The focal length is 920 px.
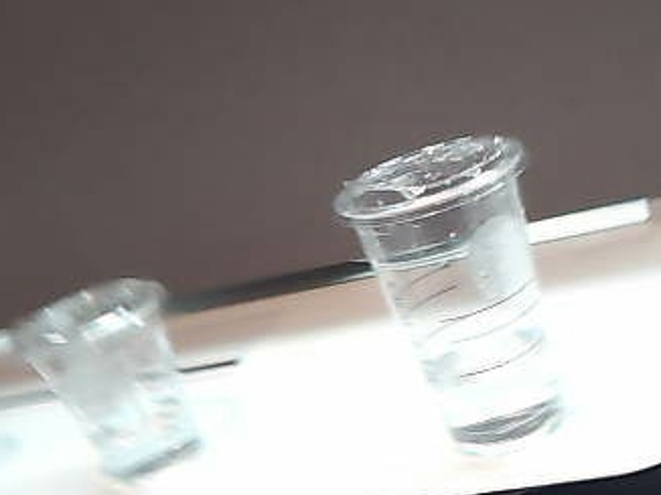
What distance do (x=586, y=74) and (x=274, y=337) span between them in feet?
1.034

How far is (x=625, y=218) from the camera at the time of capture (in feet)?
2.399

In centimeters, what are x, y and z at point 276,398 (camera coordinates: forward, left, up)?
(63.5, 3.7, -10.5)

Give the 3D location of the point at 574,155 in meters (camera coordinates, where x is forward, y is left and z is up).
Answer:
(0.700, -0.185, 0.070)

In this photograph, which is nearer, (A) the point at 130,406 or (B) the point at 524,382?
(B) the point at 524,382

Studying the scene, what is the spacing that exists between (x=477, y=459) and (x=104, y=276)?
52.3 centimetres

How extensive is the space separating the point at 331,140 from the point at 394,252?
1.122 ft

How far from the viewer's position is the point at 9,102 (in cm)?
84.5

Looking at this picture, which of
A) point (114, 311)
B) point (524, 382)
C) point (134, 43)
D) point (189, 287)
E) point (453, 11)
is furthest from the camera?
point (189, 287)

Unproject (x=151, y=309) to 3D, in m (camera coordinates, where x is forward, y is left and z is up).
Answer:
(0.560, 0.107, -0.037)

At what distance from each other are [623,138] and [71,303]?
40.7cm

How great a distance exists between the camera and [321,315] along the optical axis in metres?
0.763

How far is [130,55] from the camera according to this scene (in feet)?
2.581

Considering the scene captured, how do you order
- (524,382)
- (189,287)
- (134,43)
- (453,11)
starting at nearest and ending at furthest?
(524,382), (453,11), (134,43), (189,287)

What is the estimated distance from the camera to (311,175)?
2.554 ft

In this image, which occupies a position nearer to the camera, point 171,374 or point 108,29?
point 171,374

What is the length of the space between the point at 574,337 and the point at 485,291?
0.157 metres

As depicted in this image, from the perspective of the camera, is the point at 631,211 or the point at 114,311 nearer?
the point at 114,311

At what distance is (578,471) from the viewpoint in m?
0.428

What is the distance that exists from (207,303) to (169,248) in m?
0.073

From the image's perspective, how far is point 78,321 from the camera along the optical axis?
573mm

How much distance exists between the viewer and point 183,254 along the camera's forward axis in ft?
2.809

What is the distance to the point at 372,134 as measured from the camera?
0.746m
